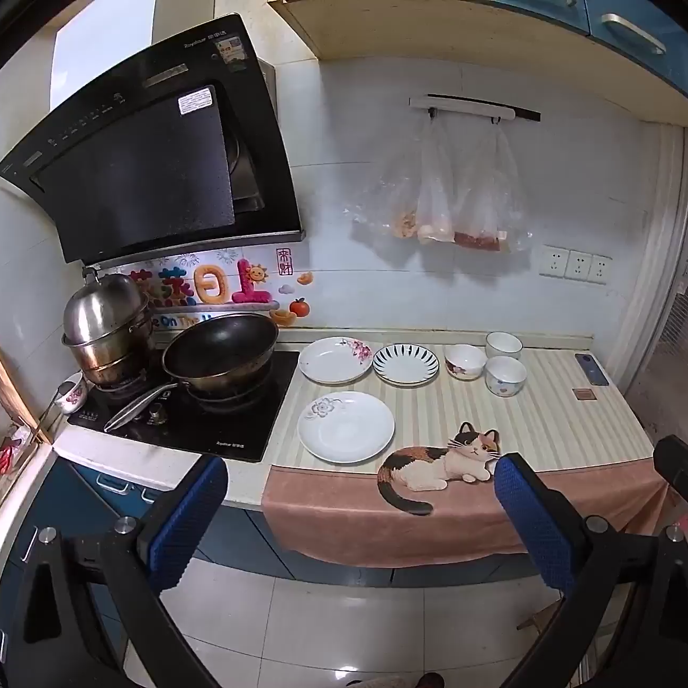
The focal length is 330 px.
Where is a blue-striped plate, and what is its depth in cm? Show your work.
Position in the image: (406, 364)
Edge pixels: (373, 365), (440, 365)
Size in the image = 440 − 373 = 67 px
Physical size ≈ 19.4 cm
Depth = focal length × physical size / size in the image = 330 × 19.4 / 67 = 95.6 cm
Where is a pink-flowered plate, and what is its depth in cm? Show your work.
Position in the image: (336, 360)
Edge pixels: (299, 361), (372, 361)
Size in the image = 372 − 299 = 73 px
Physical size ≈ 21.9 cm
Depth = focal length × physical size / size in the image = 330 × 21.9 / 73 = 99.0 cm
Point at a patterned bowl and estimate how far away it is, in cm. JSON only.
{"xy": [506, 376], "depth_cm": 81.5}
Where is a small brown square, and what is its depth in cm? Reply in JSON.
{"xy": [584, 393], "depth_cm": 81.7}
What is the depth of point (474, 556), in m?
0.659
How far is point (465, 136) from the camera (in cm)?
65.4
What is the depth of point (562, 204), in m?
0.730
